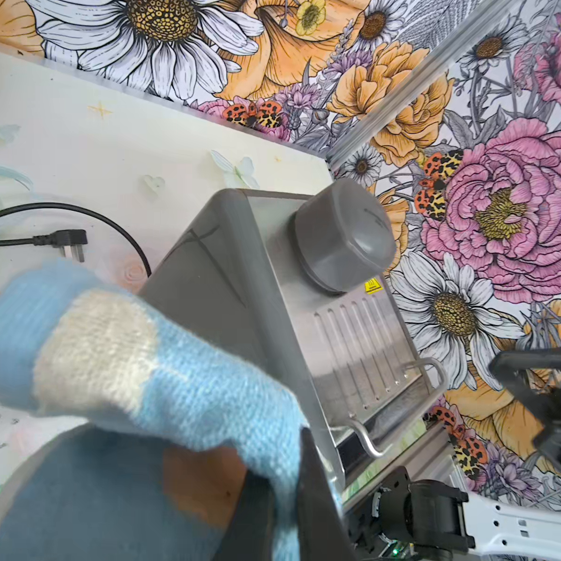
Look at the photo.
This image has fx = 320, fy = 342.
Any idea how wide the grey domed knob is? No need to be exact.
68 millimetres.
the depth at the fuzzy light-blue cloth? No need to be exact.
76 millimetres.
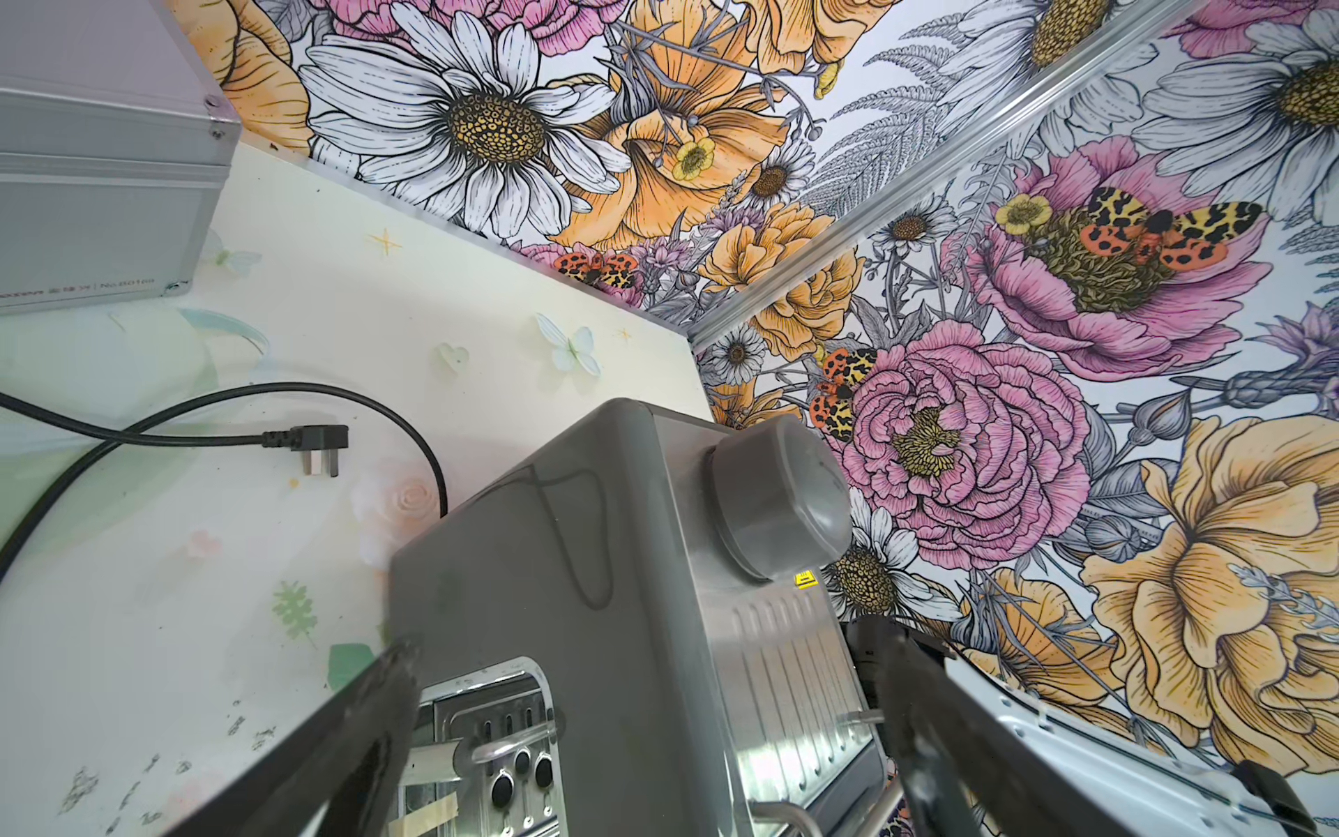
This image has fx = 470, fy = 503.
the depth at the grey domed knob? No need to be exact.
219 millimetres.
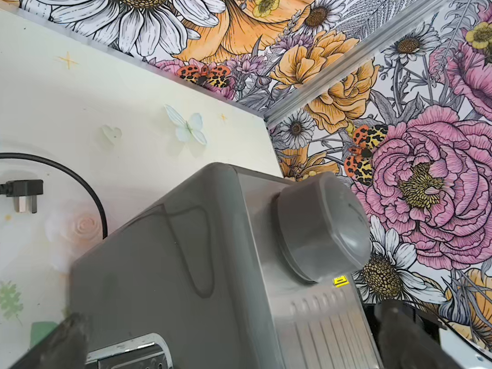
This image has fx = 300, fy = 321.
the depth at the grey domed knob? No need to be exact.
214 millimetres.
